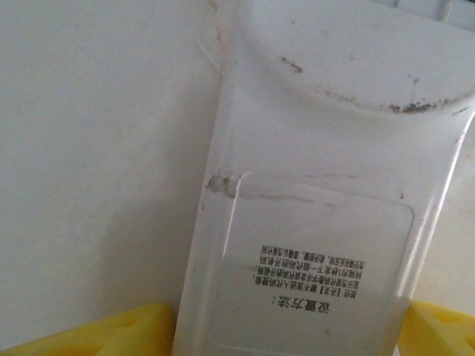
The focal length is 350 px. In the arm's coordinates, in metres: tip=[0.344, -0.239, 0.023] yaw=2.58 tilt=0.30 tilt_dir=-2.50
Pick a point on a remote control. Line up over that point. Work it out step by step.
Remote control: at (324, 245)
Spot straight below the gripper: (286, 319)
Gap right in the image ≈ 0.006 m
Gap up in the image ≈ 0.025 m
Image right, in the arm's axes = (cos(yaw), sin(yaw)) = (cos(2.58), sin(2.58)) = (-0.846, 0.533)
Image up, in the arm's axes = (-sin(yaw), cos(yaw)) = (-0.533, -0.846)
Move = gap right × image right + gap up × image up = 0.006 × (-0.846, 0.533) + 0.025 × (-0.533, -0.846) = (-0.018, -0.018) m
Target = tip + move = (0.344, -0.239) + (-0.018, -0.018) = (0.326, -0.257) m
Distance to move = √((-0.018)² + (-0.018)²) = 0.025 m
Lined up before the move (within 0.02 m)? 0.025 ≥ 0.02, so no
